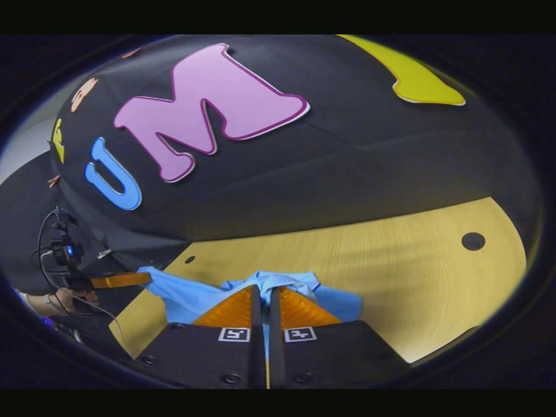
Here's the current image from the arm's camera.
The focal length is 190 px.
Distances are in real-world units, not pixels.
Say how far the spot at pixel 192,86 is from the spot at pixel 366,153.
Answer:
36.4 cm
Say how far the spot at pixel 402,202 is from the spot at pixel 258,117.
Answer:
37.8 cm
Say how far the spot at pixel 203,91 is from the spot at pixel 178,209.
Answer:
40.8 cm
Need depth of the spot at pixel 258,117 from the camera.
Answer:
30.0 cm
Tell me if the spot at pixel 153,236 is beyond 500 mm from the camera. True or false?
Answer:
true
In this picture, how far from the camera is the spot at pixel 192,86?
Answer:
25.2 cm
